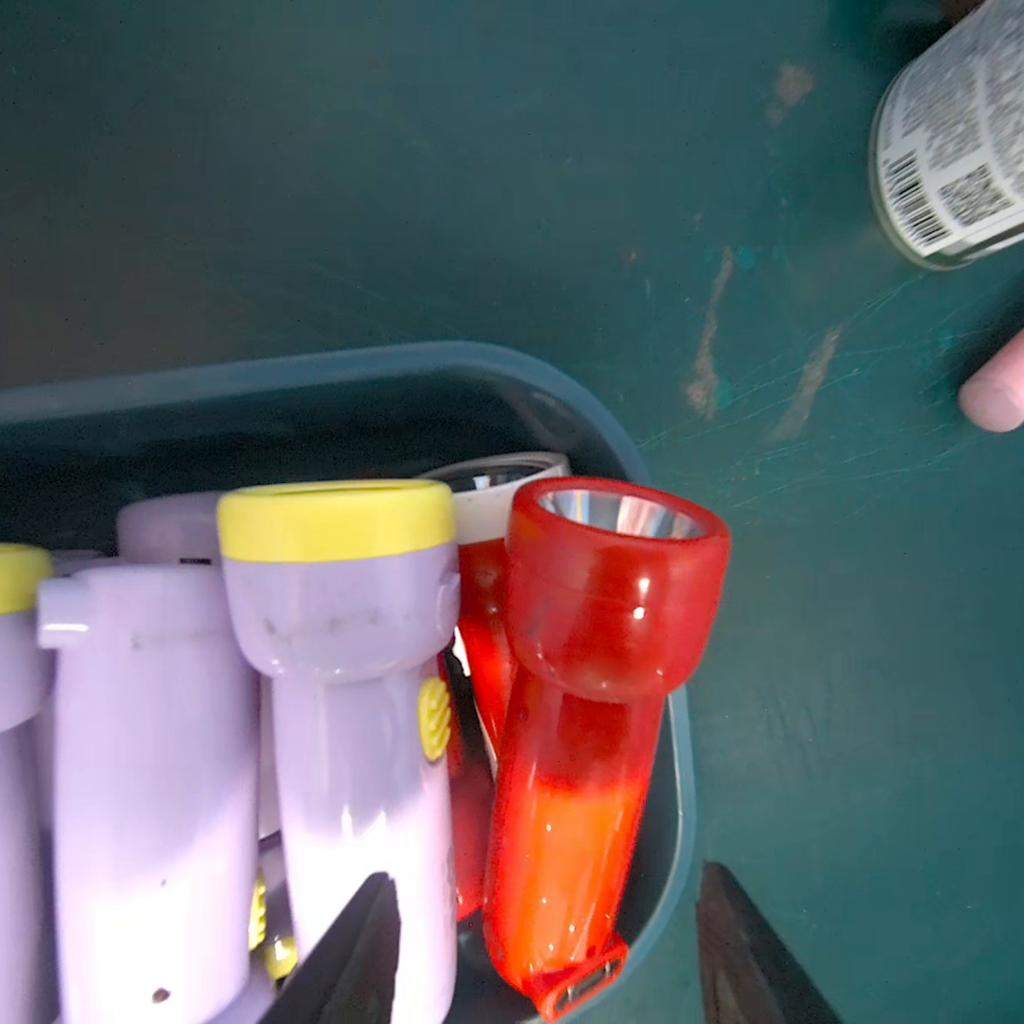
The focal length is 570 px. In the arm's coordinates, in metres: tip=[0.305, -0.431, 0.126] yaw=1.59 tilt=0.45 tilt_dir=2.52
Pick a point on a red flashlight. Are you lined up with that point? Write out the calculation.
Red flashlight: pixel (586, 710)
Going straight down, the gripper lands at: (501, 759)
Error right in the picture ≈ 0.014 m
Error up in the picture ≈ 0.016 m
Picture right, in the arm's axes = (cos(yaw), sin(yaw)) = (cos(1.59), sin(1.59)) = (-0.019, 1.000)
Picture up, in the arm's axes = (-sin(yaw), cos(yaw)) = (-1.000, -0.019)
Move = error right × picture right + error up × picture up = 0.014 × (-0.019, 1.000) + 0.016 × (-1.000, -0.019) = (-0.016, 0.014) m
New position = tip + move = (0.305, -0.431) + (-0.016, 0.014) = (0.289, -0.417) m
Length of the move = √((-0.016)² + 0.014²) = 0.021 m
Lined up (within 0.02 m)? 0.021 ≥ 0.02, so no
